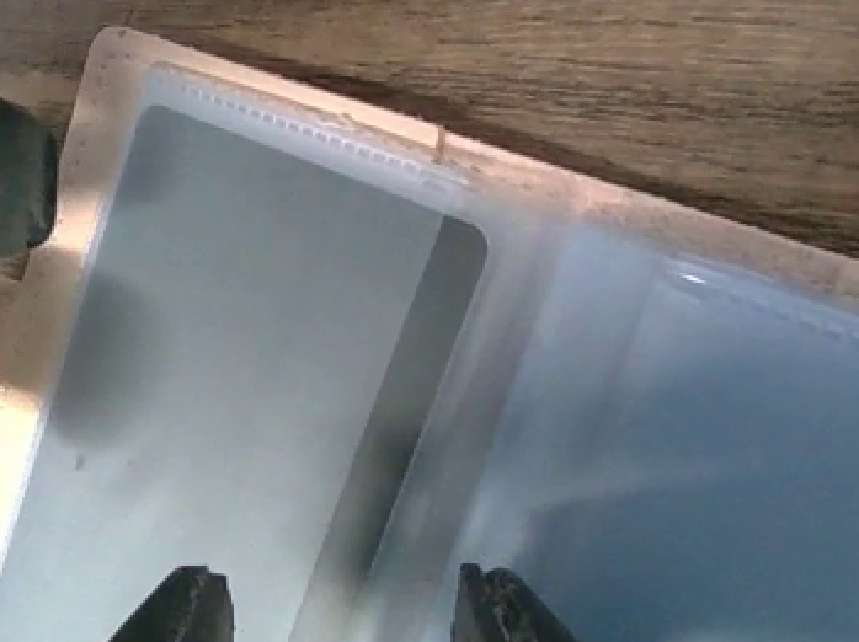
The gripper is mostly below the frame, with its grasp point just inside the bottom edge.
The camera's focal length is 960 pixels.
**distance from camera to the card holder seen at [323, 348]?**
113 mm

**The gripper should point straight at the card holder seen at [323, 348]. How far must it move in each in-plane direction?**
left 2 mm, up 16 mm

